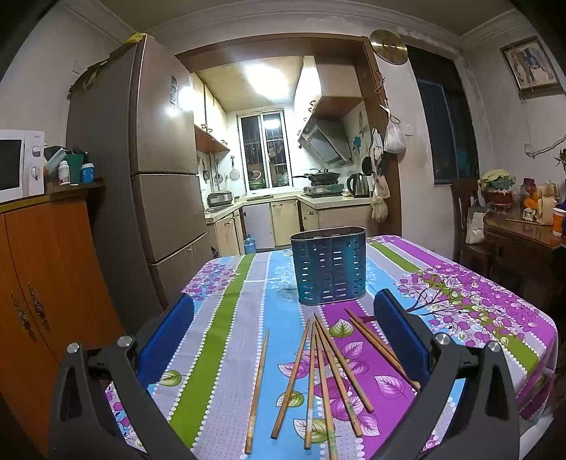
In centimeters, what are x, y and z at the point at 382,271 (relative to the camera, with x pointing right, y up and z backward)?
(25.1, -9.6, -51.2)

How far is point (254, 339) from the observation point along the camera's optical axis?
0.339 meters

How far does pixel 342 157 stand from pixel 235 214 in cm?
134.9

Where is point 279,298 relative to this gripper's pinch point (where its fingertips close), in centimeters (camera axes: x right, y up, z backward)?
(-0.9, -10.8, -34.0)

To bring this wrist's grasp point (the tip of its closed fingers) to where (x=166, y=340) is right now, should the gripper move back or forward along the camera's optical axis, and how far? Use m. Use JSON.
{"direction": "back", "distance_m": 0.052}

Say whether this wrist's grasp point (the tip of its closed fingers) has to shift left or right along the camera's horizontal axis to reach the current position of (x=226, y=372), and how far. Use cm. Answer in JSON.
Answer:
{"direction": "left", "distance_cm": 8.4}

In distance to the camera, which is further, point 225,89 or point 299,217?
point 299,217

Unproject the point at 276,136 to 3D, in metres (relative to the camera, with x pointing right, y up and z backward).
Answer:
(-0.121, 1.633, -3.387)

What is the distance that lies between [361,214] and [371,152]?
50.3 cm

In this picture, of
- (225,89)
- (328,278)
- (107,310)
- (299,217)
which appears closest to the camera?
(328,278)

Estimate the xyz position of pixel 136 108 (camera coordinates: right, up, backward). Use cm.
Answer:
(-57.2, 48.6, -58.6)

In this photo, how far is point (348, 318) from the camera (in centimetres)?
36.3

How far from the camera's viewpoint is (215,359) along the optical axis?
29.2 cm

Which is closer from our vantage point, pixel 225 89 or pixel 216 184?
pixel 225 89

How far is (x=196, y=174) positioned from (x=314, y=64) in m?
1.345

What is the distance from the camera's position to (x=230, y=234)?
2099 mm

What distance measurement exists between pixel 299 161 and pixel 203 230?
2.589 metres

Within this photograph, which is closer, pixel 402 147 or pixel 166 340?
pixel 166 340

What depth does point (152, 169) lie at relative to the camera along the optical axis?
0.728m

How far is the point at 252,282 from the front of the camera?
1.897 ft

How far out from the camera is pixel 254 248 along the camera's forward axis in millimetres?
2820

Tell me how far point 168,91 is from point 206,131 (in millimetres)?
1354

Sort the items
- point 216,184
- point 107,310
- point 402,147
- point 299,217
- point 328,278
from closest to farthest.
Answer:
point 328,278, point 107,310, point 402,147, point 299,217, point 216,184

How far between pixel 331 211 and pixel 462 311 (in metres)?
1.415

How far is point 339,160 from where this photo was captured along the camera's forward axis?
227.9 cm

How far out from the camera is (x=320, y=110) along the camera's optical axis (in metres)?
1.811

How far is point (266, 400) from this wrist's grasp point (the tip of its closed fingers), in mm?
190
